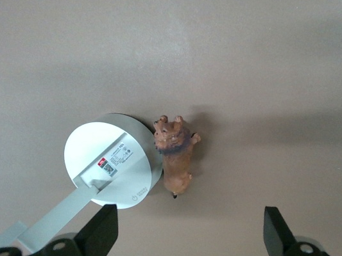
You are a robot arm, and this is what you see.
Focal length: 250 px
Input: The white round disc @ (x=112, y=159), relative to the gripper: left side or right side?
Output: left
Input: Question for the scene: gripper goes 3 inches ahead in its facing direction — is the white round disc @ (x=112, y=159) still beyond it? Return a boolean.
Output: true
Input: Should the TCP slide left or right to align with the lion statue @ (x=174, y=154)?
Output: left
